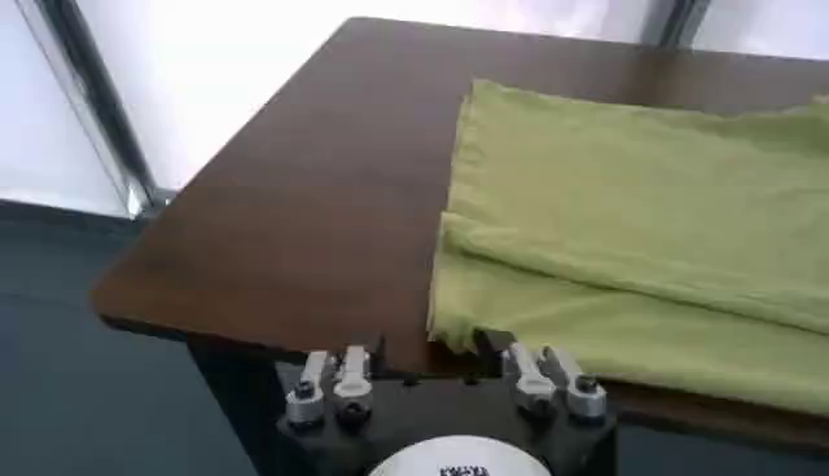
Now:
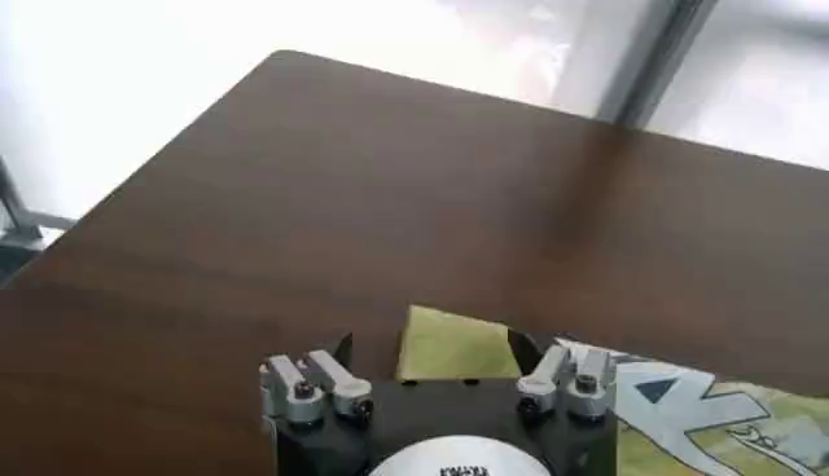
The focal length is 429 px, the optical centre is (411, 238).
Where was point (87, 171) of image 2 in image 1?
[203, 150]
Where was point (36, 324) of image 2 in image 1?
[240, 178]
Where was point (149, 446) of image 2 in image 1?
[317, 226]
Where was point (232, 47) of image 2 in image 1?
[311, 26]
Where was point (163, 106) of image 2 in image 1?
[259, 86]
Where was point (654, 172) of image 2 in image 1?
[679, 71]
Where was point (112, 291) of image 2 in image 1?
[276, 162]
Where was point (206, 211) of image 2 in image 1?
[322, 120]
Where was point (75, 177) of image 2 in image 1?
[195, 157]
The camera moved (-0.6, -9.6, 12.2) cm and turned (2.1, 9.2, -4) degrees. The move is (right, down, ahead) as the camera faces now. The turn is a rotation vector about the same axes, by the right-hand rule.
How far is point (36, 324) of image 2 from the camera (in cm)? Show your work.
Match in image 1: (240, 178)
Lens distortion: small
Without the rotation = (240, 178) rotated by (-2.1, -9.2, 4) degrees = (160, 175)
Disparity in y = 175 − 324 = -149 px
Pixels from centre = 175 − 238 = -63 px
Depth = (focal length × move down − pixels from centre × move ahead) ÷ disparity = (429 × (-9.6) − (-63) × 12.2) ÷ (-149) = (-4118.4 − (-768.6)) ÷ (-149) = -3349.8 ÷ (-149) = 22.5 cm
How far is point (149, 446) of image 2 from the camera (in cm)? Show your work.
Match in image 1: (317, 226)
Lens distortion: small
Without the rotation = (317, 226) rotated by (-2.1, -9.2, 4) degrees = (242, 232)
Disparity in y = 232 − 446 = -214 px
Pixels from centre = 232 − 238 = -6 px
Depth = (focal length × move down − pixels from centre × move ahead) ÷ disparity = (429 × (-9.6) − (-6) × 12.2) ÷ (-214) = (-4118.4 − (-73.2)) ÷ (-214) = -4045.2 ÷ (-214) = 18.9 cm
